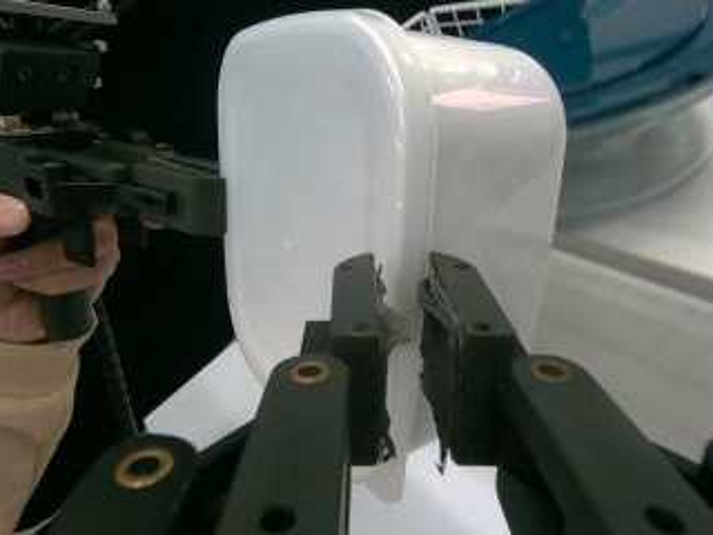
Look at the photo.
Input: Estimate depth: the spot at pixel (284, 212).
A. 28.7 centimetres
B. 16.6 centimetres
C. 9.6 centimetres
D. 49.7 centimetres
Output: B
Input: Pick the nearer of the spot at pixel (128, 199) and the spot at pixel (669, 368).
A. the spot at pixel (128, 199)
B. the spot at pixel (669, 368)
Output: A
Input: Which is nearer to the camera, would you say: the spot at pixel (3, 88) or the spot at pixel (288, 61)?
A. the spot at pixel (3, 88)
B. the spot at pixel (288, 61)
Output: B
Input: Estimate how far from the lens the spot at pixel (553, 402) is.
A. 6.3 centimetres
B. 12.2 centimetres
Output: A
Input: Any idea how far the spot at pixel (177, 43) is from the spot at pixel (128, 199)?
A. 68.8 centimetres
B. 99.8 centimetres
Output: B
